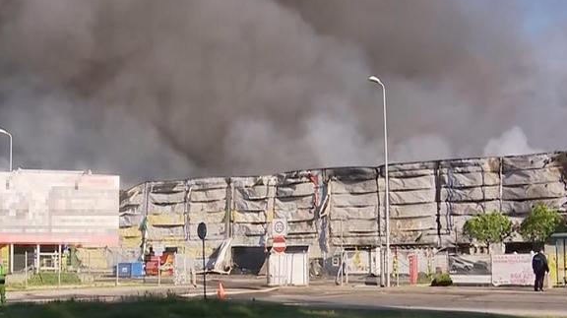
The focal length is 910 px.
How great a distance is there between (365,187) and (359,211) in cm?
151

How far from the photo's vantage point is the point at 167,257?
186ft

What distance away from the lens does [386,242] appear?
4057 cm

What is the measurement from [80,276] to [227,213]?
15657 mm

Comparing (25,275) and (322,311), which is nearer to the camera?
(322,311)

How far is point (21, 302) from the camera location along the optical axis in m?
25.1

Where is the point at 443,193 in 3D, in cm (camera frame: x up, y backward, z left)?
(-201, -5339, -922)

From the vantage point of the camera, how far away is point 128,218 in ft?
218

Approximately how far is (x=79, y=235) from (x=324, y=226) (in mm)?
15506

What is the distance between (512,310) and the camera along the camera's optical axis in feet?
74.6

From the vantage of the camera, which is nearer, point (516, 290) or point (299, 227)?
point (516, 290)

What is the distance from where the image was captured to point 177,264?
47.5 metres

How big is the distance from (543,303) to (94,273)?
104 feet

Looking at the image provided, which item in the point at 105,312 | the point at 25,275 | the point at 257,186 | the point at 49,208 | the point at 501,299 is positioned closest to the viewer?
the point at 105,312

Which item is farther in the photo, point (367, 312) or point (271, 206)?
point (271, 206)

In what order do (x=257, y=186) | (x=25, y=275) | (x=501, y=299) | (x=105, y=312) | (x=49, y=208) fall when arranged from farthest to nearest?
(x=257, y=186)
(x=49, y=208)
(x=25, y=275)
(x=501, y=299)
(x=105, y=312)

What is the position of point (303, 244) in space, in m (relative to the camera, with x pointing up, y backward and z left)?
(-5.28, -56.16, -1.21)

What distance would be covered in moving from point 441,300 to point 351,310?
6.24 m

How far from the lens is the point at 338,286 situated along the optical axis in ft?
132

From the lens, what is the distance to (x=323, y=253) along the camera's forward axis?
56.8 metres

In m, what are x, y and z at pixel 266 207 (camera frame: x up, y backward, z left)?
(-3.20, -60.29, 1.17)

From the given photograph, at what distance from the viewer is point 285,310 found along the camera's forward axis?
2177cm

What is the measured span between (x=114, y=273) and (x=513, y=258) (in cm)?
2280
